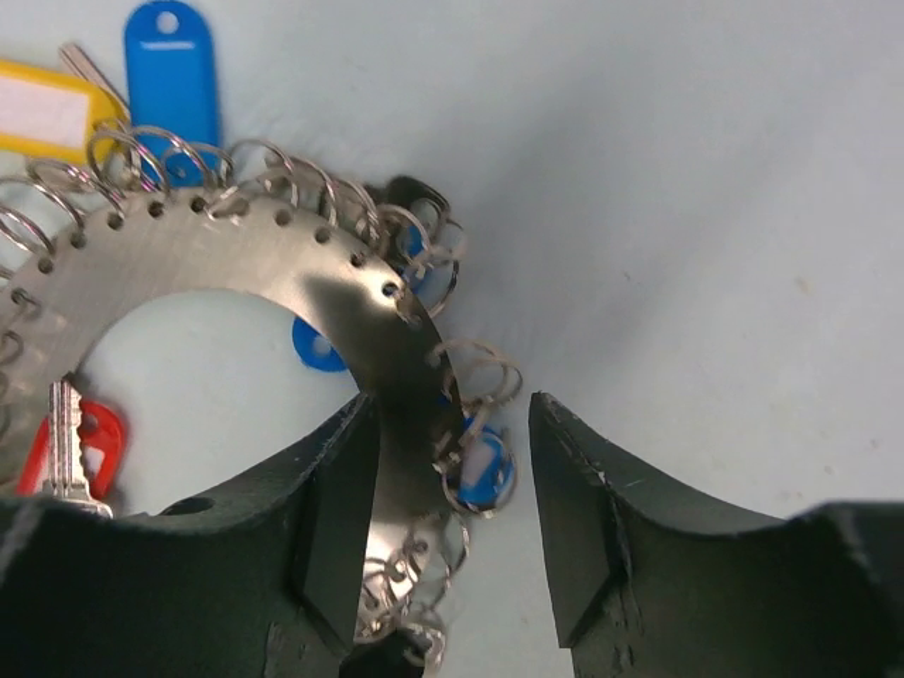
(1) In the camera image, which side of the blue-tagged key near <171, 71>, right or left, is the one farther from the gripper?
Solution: left
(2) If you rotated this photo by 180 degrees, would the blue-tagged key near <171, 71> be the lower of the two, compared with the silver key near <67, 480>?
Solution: yes
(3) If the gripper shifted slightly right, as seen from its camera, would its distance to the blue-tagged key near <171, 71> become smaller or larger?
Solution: larger
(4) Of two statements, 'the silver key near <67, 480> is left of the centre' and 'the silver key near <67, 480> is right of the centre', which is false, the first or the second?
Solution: the second
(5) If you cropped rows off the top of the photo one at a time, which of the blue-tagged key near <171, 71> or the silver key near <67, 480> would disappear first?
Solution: the blue-tagged key
